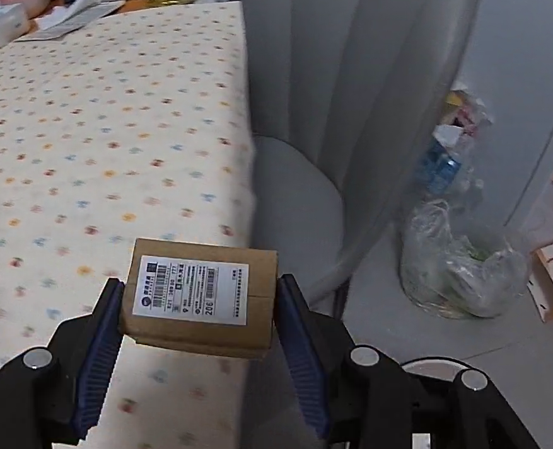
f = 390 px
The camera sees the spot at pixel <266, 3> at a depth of 0.619 m.
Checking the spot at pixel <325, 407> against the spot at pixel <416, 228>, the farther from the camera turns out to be the spot at pixel <416, 228>.
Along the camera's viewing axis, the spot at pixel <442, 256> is 0.913 m out.
